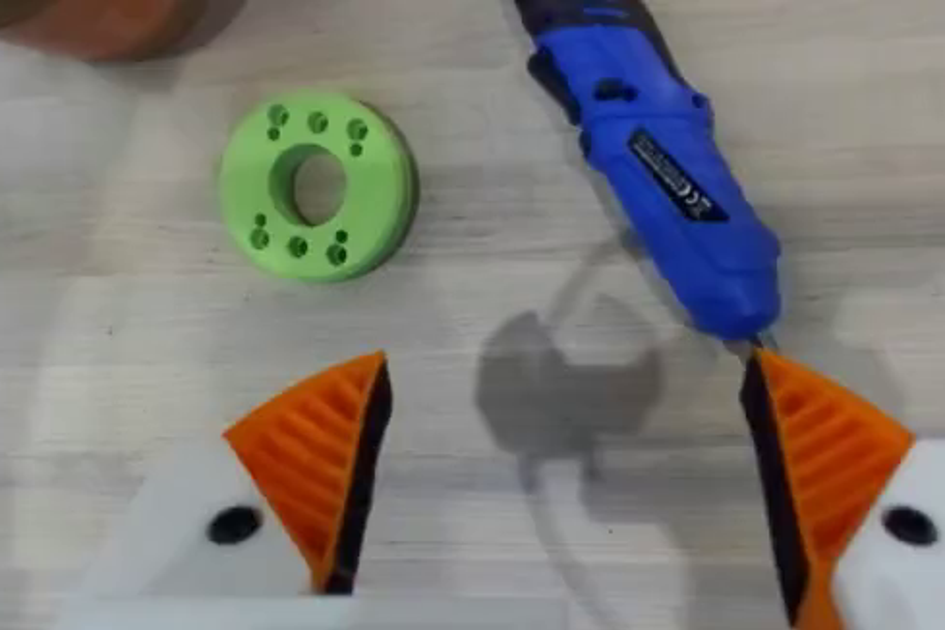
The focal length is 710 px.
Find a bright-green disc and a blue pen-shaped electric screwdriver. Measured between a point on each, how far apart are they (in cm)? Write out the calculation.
Bright-green disc: at (306, 124), depth ≈ 32.2 cm
Blue pen-shaped electric screwdriver: at (603, 66), depth ≈ 28.5 cm
Gap across the image ≈ 13.4 cm
Depth gap = 32.2 - 28.5 = 3.7 cm
Total distance = √(gap across the image² + depth gap²) = √(13.4² + 3.7²) = 13.9 cm
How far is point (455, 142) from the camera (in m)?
0.34
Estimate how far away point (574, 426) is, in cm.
33.8
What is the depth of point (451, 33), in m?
0.33
